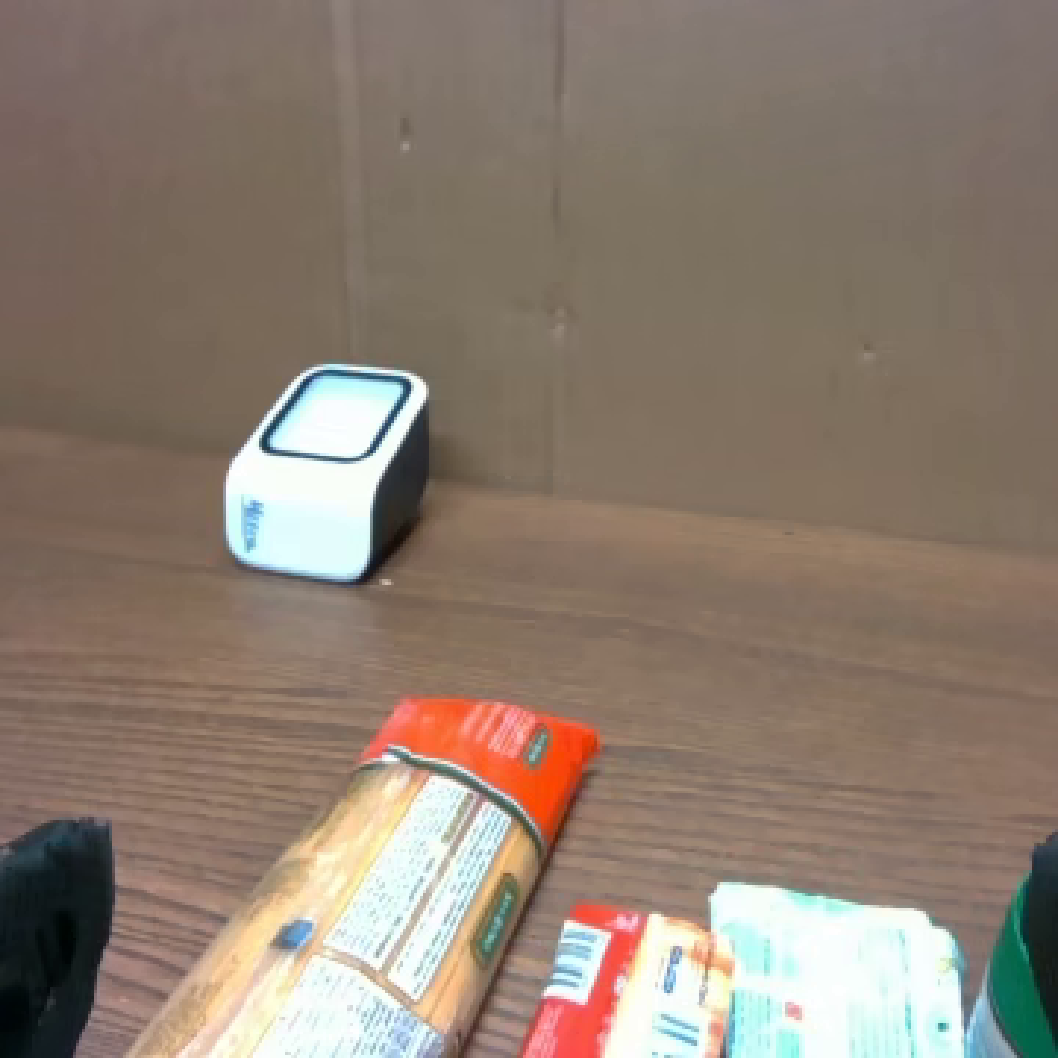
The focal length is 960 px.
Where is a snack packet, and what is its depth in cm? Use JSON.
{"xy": [342, 971], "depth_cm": 25.8}
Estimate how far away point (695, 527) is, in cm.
61.3
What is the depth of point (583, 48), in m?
0.54
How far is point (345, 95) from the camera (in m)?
0.59
